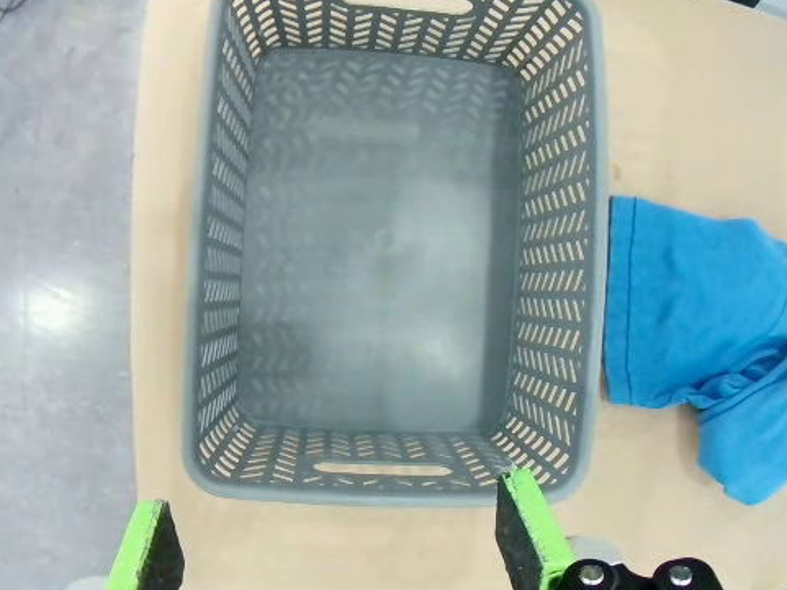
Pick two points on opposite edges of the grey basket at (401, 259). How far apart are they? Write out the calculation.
True size ~ 21.9 cm
Opposite edges: (195, 221), (604, 239)
Size in pixels = sqrt((604 - 195)**2 + (239 - 221)**2) = 409 px
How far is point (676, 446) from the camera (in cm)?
44.3
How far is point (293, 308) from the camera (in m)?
0.420
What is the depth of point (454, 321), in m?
0.425
